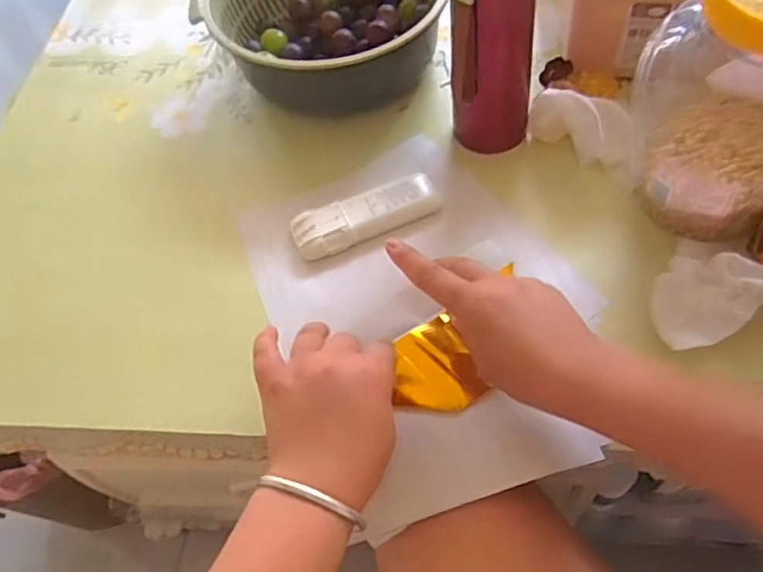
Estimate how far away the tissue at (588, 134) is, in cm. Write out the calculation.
Endpoints: (531, 103), (637, 152)
Real size ≈ 10.1 cm
Apparent size = √((637 − 531)² + (152 − 103)²) = 117 px
Focal length ≈ 620 px
Distance from the camera = focal length × real size / apparent size = 620 × 10.1 / 117 = 53.5 cm
